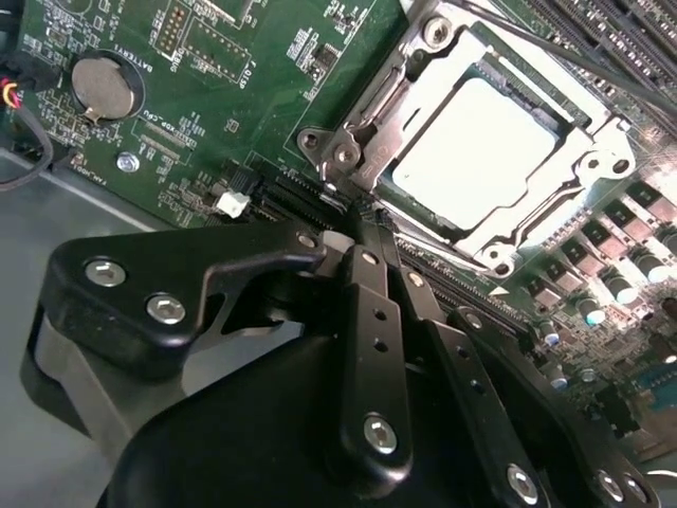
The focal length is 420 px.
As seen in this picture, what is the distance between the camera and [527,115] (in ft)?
0.427

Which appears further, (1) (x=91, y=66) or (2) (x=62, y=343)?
(1) (x=91, y=66)

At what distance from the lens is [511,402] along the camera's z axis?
9.8cm

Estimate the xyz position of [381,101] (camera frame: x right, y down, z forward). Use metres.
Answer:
(0.014, -0.048, 0.132)

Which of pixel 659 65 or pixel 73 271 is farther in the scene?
pixel 659 65

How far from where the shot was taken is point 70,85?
0.142 meters

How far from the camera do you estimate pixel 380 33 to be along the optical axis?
12.7 centimetres

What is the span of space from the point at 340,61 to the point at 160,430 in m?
0.117

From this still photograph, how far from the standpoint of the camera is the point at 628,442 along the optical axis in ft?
0.644

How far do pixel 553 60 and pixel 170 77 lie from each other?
0.401 feet

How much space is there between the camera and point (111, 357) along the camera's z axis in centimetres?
6.8

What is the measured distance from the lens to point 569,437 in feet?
0.276

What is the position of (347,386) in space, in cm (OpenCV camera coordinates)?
(0.2, 2.2, 6.9)

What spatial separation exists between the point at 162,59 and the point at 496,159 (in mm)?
115

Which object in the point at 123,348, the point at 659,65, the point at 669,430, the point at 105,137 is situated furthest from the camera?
the point at 669,430

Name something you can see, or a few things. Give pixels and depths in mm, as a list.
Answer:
- coin battery (101, 86): 135 mm
- thin lever rod (571, 54): 127 mm
- cpu cover (383, 129): 137 mm

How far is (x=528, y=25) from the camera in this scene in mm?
123

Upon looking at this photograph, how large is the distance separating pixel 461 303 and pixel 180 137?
0.434 feet
